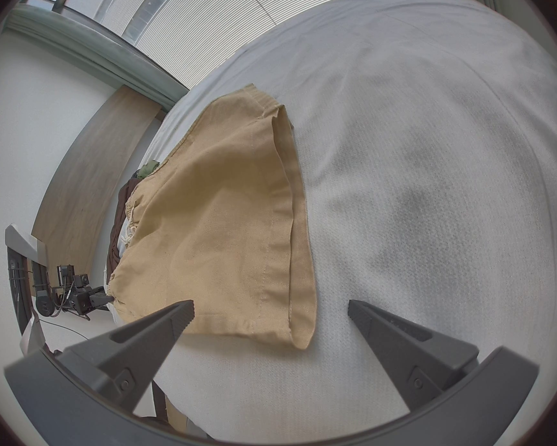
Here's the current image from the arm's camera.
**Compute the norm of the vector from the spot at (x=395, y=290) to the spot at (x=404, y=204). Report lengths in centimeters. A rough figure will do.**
5 centimeters.

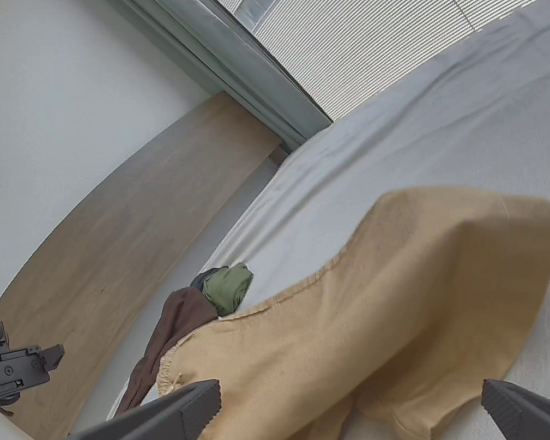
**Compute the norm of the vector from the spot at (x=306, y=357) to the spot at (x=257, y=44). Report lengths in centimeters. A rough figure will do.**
139 centimeters.

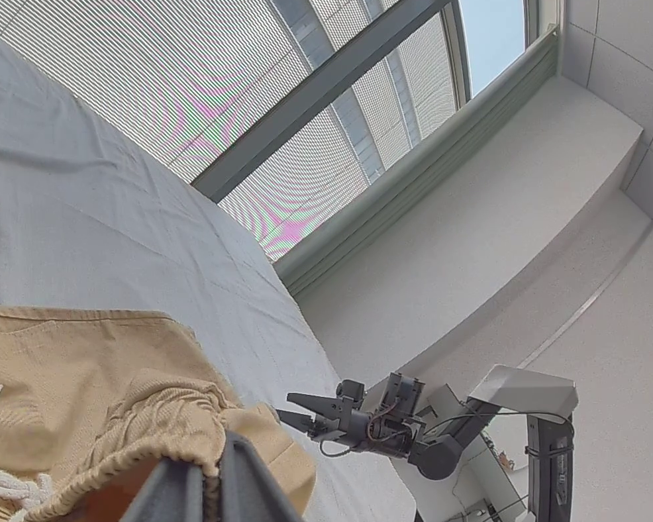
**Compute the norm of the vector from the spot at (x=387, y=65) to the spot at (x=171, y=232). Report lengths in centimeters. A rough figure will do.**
148 centimeters.

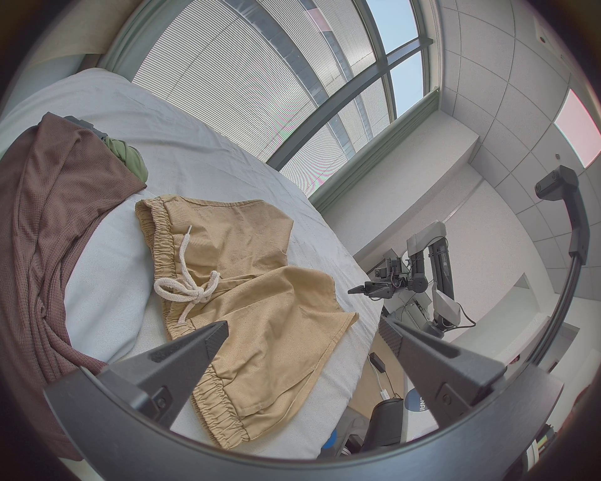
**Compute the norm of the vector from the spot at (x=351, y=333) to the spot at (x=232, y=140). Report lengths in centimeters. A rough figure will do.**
151 centimeters.

